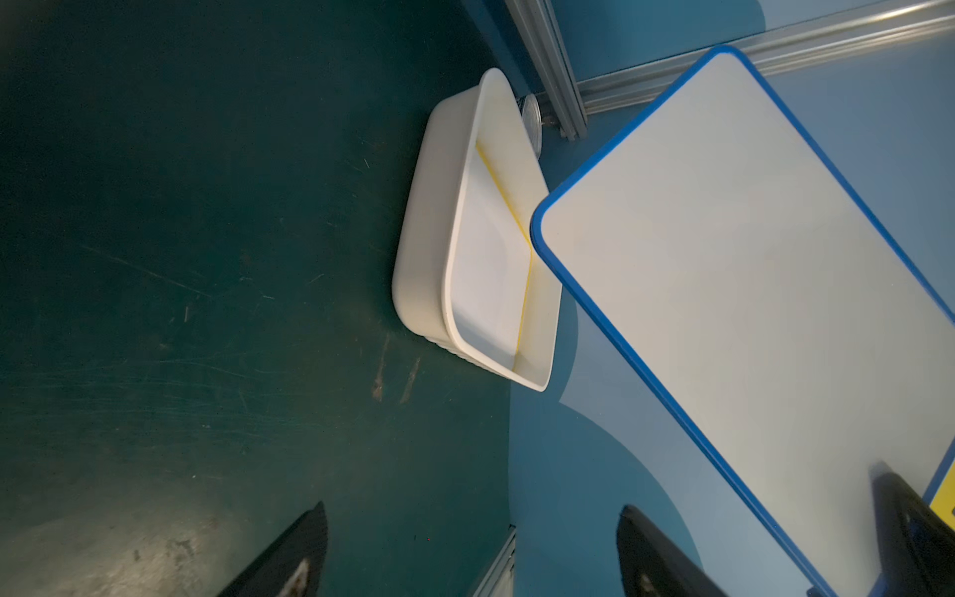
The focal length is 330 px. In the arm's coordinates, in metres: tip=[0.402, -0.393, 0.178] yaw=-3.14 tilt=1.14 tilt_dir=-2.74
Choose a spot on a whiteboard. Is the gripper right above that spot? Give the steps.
Whiteboard: at (724, 255)
Spot straight below the gripper: (184, 412)
Error right in the picture ≈ 0.175 m
Error up in the picture ≈ 0.074 m
Picture right, in the arm's axes = (cos(yaw), sin(yaw)) = (cos(-3.14), sin(-3.14)) = (-1.000, -0.002)
Picture up, in the arm's axes = (-sin(yaw), cos(yaw)) = (0.002, -1.000)
Move = error right × picture right + error up × picture up = 0.175 × (-1.000, -0.002) + 0.074 × (0.002, -1.000) = (-0.175, -0.074) m
New position = tip + move = (0.402, -0.393) + (-0.175, -0.074) = (0.227, -0.467) m
Length of the move = √((-0.175)² + (-0.074)²) = 0.190 m
Lined up (within 0.02 m)? 0.190 ≥ 0.02, so no
